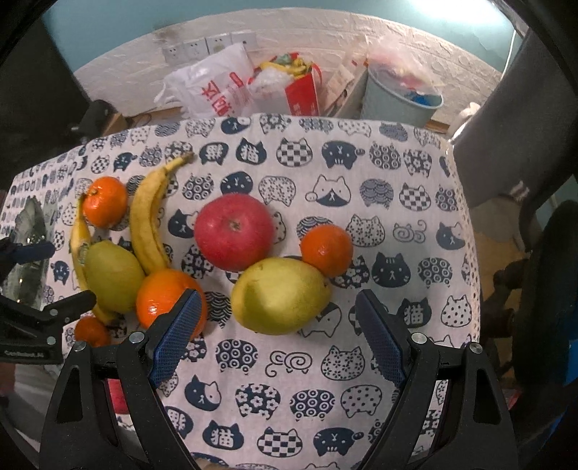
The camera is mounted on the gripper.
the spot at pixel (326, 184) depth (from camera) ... 0.24m
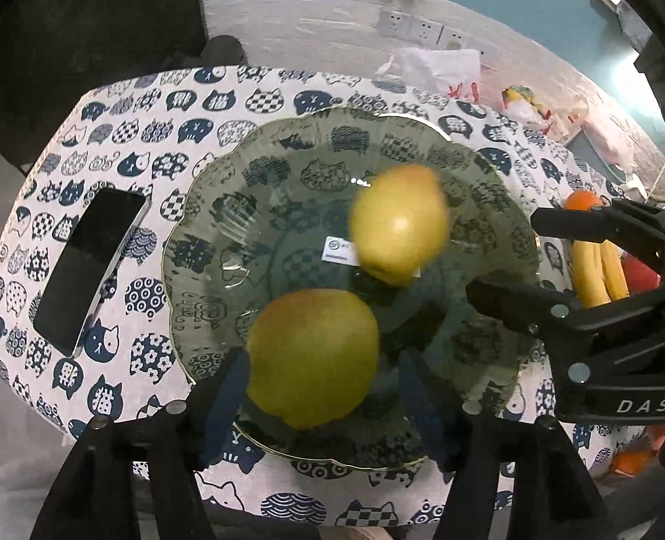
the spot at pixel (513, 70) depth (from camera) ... 0.55m
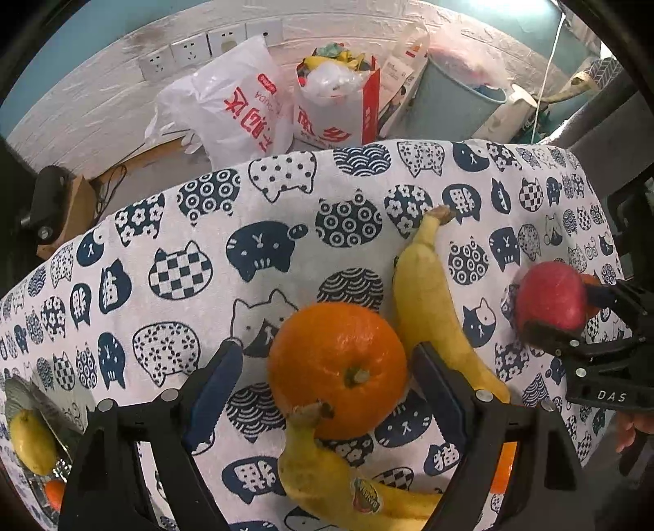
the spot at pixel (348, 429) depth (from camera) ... 0.09m
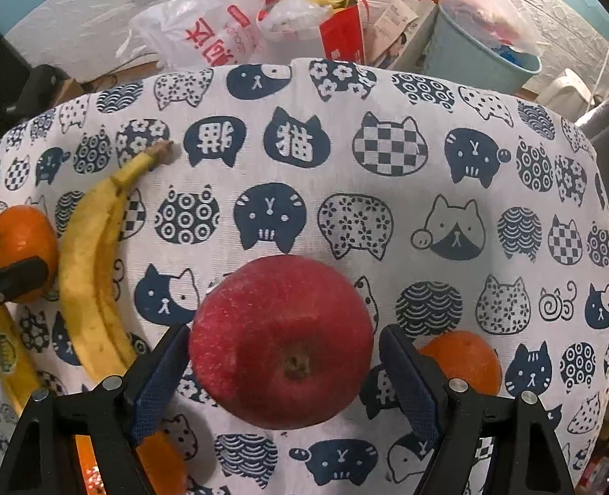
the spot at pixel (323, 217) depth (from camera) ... 0.14m
